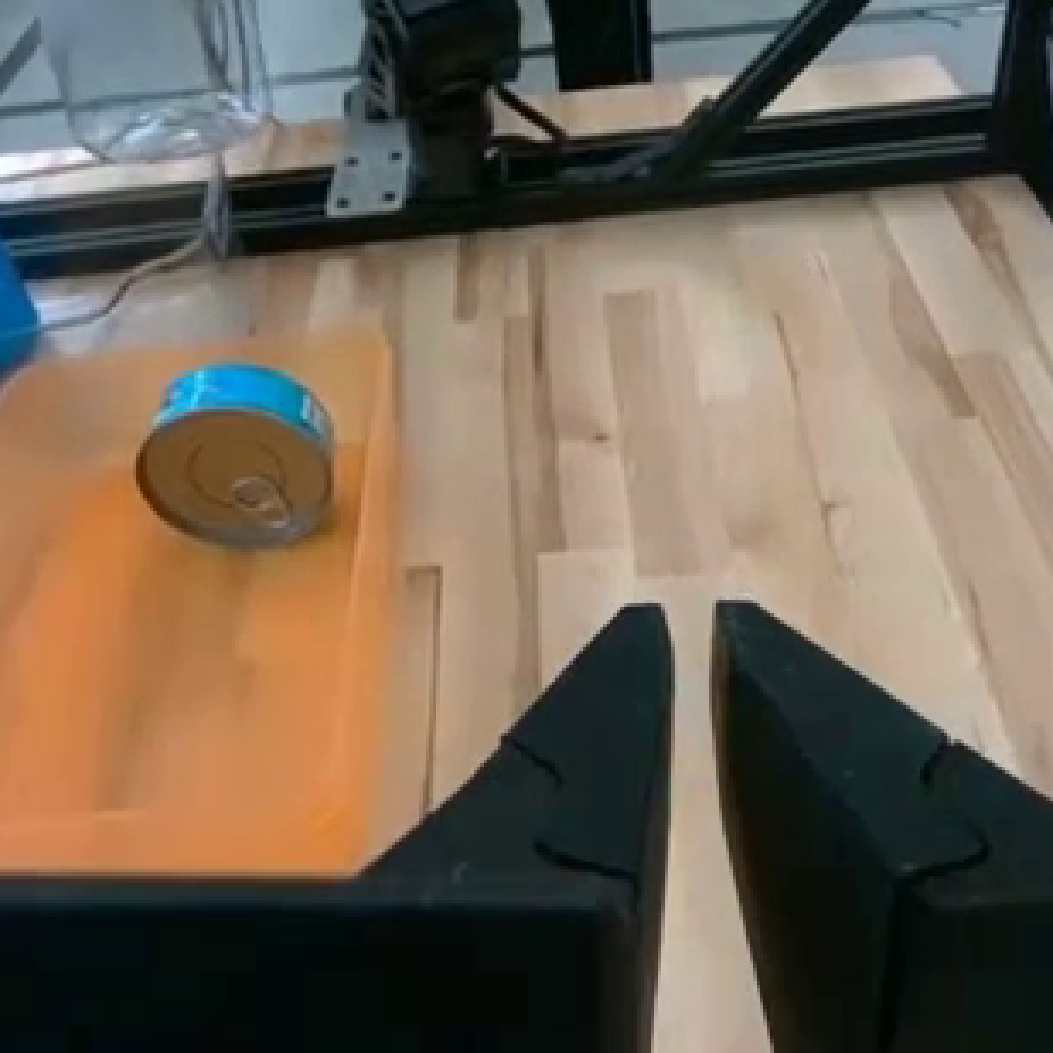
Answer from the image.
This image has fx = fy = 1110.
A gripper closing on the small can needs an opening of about 3.2 inches.
